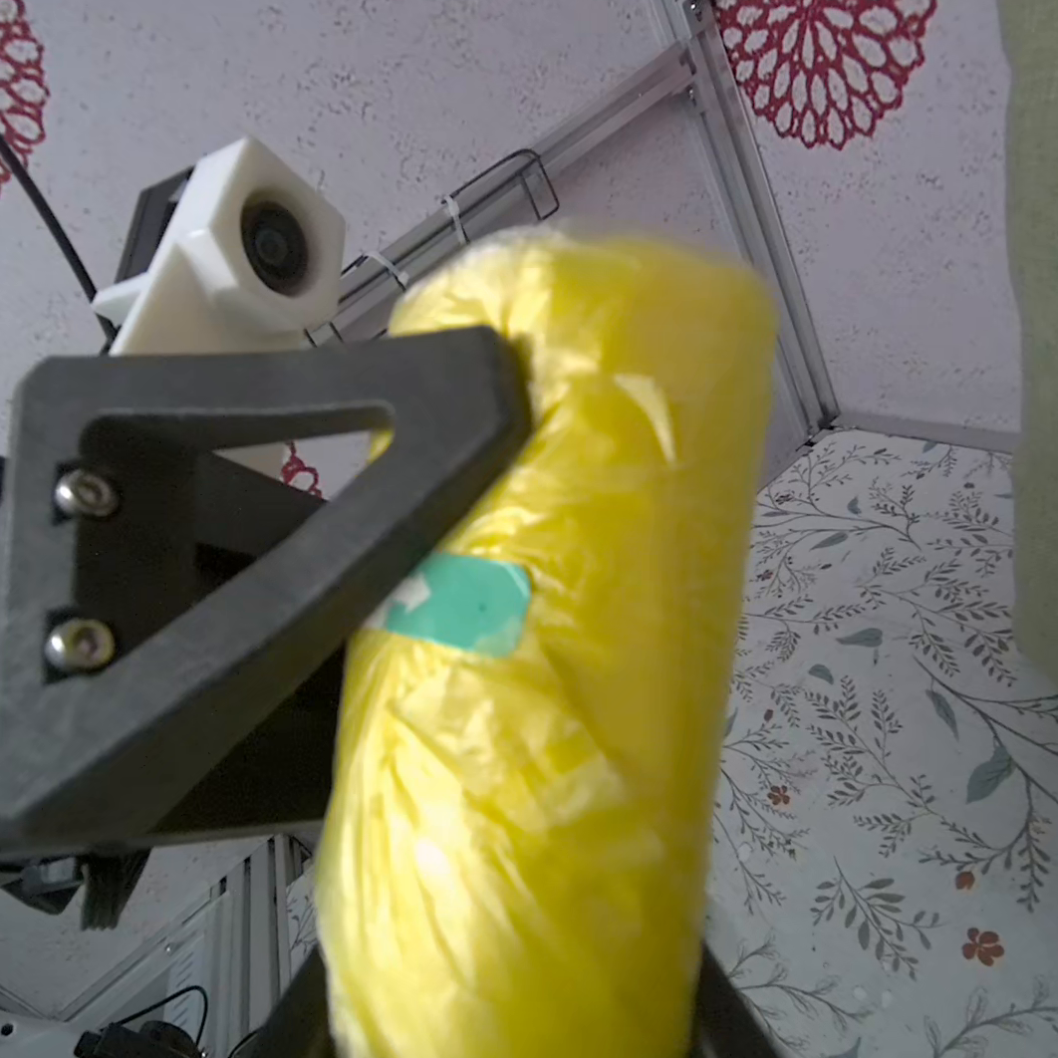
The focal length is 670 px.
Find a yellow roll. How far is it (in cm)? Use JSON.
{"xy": [470, 767], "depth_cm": 7.0}
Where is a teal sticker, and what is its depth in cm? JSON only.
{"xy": [464, 601], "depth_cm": 7.5}
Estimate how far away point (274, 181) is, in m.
0.148
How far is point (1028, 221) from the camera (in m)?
0.257
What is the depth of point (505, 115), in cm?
59.0
